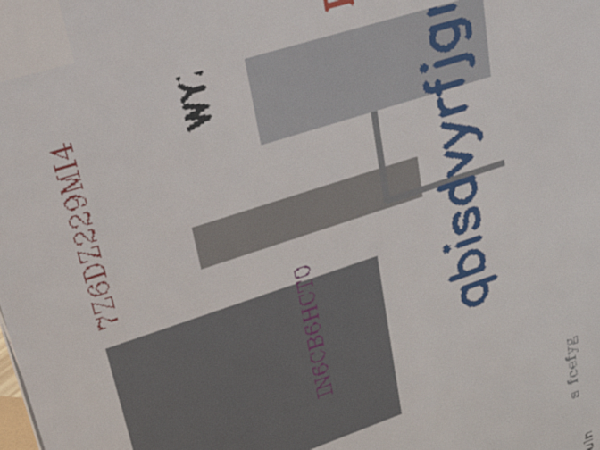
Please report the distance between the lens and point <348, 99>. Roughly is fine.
30 centimeters

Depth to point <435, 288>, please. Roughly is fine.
33 centimeters

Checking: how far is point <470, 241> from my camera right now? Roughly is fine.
33 centimeters

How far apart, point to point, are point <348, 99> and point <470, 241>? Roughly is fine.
6 centimeters

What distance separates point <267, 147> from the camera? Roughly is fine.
29 centimeters

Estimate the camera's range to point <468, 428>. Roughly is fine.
35 centimeters

